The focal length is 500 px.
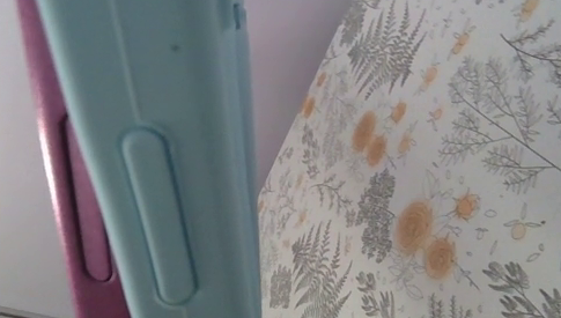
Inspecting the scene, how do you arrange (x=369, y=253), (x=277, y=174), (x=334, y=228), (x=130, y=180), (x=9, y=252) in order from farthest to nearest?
(x=9, y=252) > (x=277, y=174) > (x=334, y=228) > (x=369, y=253) > (x=130, y=180)

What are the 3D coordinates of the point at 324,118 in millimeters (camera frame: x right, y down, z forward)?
(51, -46, 595)

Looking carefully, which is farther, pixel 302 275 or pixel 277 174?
pixel 277 174

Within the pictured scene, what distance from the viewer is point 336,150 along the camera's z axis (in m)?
0.538

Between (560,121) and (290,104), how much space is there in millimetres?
476

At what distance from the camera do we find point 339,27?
646 millimetres

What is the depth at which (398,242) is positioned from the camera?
38.0 centimetres

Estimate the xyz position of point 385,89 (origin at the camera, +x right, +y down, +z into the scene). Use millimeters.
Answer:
(98, -64, 478)

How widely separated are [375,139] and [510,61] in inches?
6.13

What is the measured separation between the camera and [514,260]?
27.4cm

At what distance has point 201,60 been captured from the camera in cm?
3.9

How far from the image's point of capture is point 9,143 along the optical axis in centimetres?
71.6

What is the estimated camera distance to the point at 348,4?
67.5cm

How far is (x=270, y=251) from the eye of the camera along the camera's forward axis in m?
0.630

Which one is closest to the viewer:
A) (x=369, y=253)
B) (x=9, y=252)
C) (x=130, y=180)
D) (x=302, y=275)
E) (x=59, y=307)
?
(x=130, y=180)

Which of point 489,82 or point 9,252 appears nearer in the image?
point 489,82

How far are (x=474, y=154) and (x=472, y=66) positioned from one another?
0.233 feet

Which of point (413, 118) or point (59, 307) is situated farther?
point (59, 307)

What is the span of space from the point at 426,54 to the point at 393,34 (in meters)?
0.075

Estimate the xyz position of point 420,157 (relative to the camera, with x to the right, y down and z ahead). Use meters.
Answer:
(0.107, 0.000, 0.388)

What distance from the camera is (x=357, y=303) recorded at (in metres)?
0.401

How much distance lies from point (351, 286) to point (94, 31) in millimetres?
408

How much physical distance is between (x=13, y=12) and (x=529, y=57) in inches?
23.64
